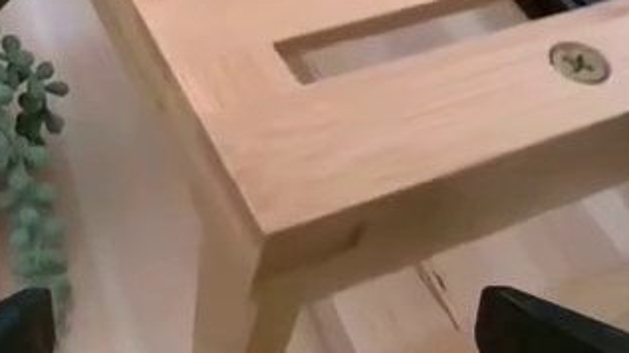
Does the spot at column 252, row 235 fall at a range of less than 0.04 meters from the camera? Nope.
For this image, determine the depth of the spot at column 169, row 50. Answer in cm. 9
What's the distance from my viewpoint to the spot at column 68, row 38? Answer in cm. 33
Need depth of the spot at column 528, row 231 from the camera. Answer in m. 0.31
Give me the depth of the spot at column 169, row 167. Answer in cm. 29
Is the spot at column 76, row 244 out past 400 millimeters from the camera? Nope.
